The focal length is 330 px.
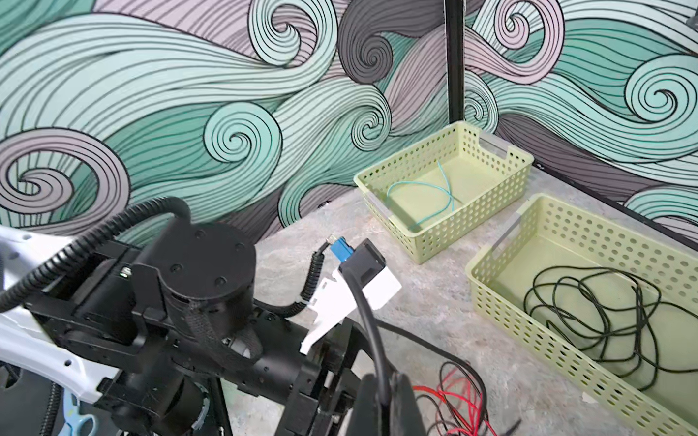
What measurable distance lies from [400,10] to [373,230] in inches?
16.75

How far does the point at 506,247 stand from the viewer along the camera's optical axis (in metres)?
0.522

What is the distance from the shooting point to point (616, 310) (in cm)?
44.7

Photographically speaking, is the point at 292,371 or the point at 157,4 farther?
the point at 157,4

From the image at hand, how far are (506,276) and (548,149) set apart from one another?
1.039 ft

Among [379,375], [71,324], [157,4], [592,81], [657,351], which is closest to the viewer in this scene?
[379,375]

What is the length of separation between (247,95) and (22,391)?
55.1 centimetres

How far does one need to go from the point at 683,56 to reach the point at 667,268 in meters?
0.280

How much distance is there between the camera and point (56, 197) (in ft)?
1.829

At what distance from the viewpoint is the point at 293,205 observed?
76.4 centimetres

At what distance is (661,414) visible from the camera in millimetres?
298

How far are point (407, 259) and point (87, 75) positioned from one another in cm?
55.5

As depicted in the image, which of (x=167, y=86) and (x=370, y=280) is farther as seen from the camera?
(x=167, y=86)

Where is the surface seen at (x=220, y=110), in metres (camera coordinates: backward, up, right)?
(-0.602, 0.177, -0.222)

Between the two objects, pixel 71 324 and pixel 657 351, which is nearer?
pixel 71 324

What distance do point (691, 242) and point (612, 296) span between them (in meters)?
0.195

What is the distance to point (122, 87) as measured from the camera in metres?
0.526

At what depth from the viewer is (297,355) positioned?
26.4cm

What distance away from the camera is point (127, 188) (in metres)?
0.597

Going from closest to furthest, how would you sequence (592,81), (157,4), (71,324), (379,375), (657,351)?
(379,375), (71,324), (657,351), (157,4), (592,81)

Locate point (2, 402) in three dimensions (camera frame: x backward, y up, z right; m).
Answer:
(-0.559, -0.255, -0.512)

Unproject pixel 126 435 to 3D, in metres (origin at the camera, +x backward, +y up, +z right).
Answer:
(-0.464, -0.259, -0.281)

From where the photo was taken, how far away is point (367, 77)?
698 millimetres
